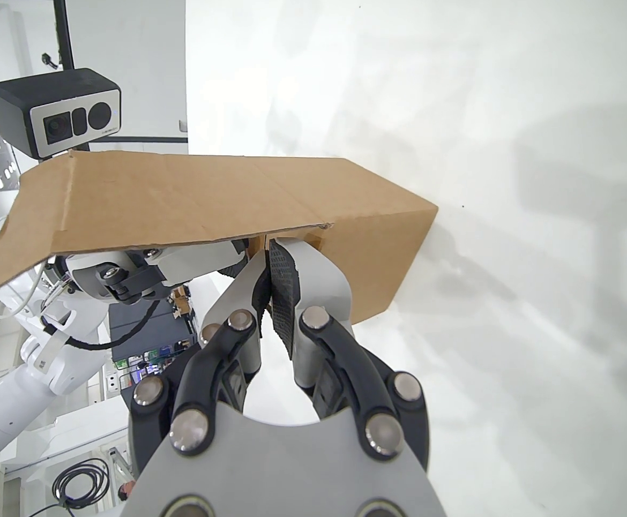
| farther from lens, point 483,168 or point 462,465 | point 462,465 |
| farther target (point 450,36, point 79,409) | point 79,409 |
| point 450,36 / point 469,126 distance | 4.5 cm |
| lens-to-point 469,126 distance | 12.1 cm |
| measured distance point 462,465 to point 79,409 | 768.2 cm |
| z offset point 305,69 from point 498,291 | 7.8 cm |
